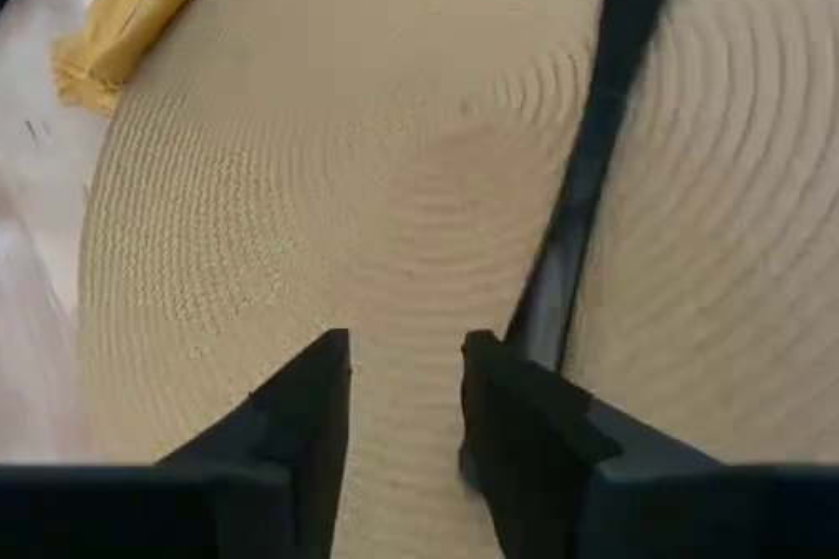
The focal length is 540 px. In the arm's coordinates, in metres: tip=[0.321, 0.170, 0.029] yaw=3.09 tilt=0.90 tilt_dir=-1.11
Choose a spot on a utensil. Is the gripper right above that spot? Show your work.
Utensil: at (586, 163)
Going straight down, the gripper lands at: (475, 383)
Error right in the image: about 0.035 m
Error up in the image: about 0.058 m
Image right, in the arm's axes = (cos(yaw), sin(yaw)) = (cos(3.09), sin(3.09)) = (-0.999, 0.052)
Image up, in the arm's axes = (-sin(yaw), cos(yaw)) = (-0.052, -0.999)
Move = error right * image right + error up * image up = 0.035 * (-0.999, 0.052) + 0.058 * (-0.052, -0.999) = (-0.038, -0.056) m
New position = tip + move = (0.321, 0.170) + (-0.038, -0.056) = (0.283, 0.114) m
Length of the move = sqrt((-0.038)^2 + (-0.056)^2) = 0.068 m
Lined up (within 0.02 m)? 0.068 >= 0.02, so no
